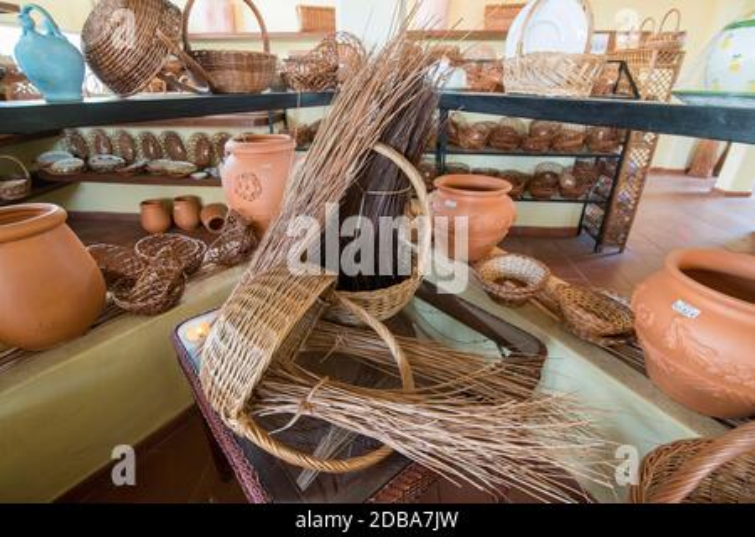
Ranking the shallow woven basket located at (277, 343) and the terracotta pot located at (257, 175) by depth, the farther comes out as the terracotta pot.
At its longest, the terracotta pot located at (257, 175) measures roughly 360 mm.
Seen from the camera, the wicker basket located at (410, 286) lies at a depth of 1037 mm.
